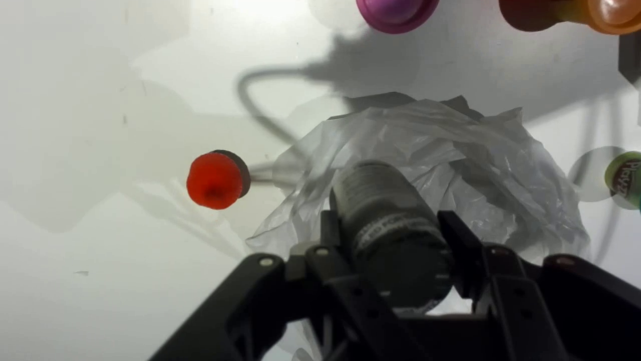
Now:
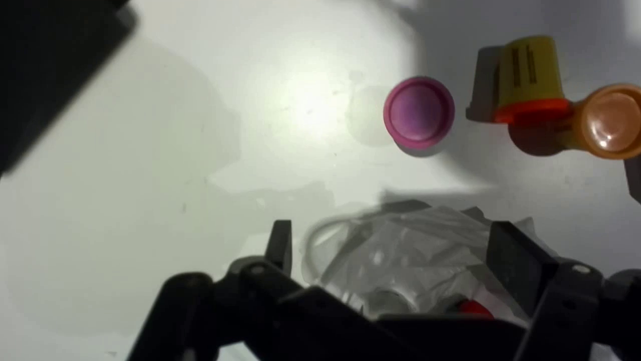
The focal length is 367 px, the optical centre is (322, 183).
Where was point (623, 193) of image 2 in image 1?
[612, 70]
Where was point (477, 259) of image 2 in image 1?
[461, 155]
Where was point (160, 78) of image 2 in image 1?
out of view
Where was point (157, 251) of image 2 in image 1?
[108, 172]
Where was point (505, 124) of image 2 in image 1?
out of view
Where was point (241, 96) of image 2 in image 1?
out of view
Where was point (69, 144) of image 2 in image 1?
out of view
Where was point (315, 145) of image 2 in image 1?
[272, 34]
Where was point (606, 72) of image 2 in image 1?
out of view
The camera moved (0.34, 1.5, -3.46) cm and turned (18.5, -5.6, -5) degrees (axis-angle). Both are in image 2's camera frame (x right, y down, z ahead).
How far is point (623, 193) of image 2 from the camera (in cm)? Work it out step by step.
Match in image 1: (612, 70)
Lens distortion: small
Corrected for the turn = (612, 70) rotated by (-18.5, 5.6, 5) degrees = (667, 216)
Disparity in x = 667 - 623 = 44 px
Pixels from centre = 667 - 322 = 345 px
Depth = (focal length × move right - pixels from centre × move ahead) / disparity = (367 × 0.34 - 345 × (-3.46)) / 44 = (124.78 - (-1193.7)) / 44 = 1318.48 / 44 = 30.0 cm
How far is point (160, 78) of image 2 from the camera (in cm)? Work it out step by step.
Match in image 1: out of view, so can't triangulate
Estimated depth ≈ 35.1 cm
